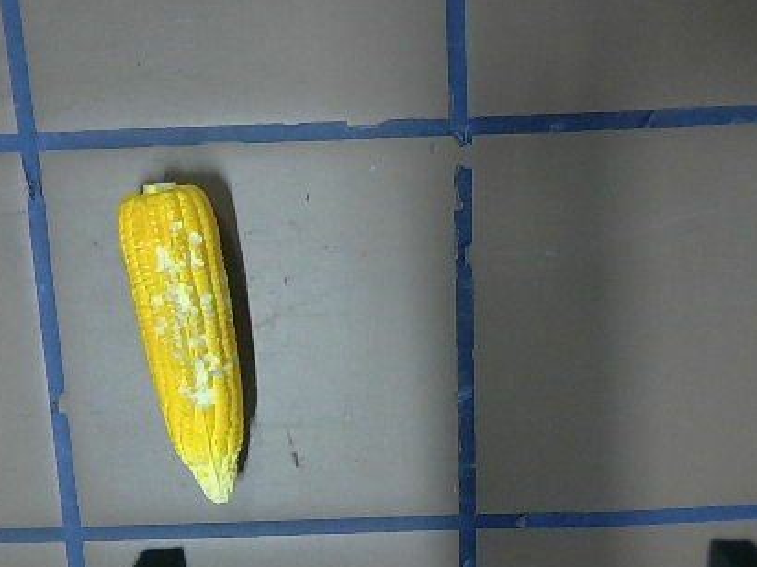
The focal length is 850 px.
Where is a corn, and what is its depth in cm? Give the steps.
Location: (171, 248)
Opposite edges: (159, 183), (217, 501)
Apparent size = √((217 - 159)² + (501 - 183)²) = 323 px
Actual size ≈ 18.5 cm
Depth = focal length × actual size / apparent size = 850 × 18.5 / 323 = 48.7 cm
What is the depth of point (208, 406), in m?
0.467
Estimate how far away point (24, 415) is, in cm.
50.5
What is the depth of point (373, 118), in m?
0.467
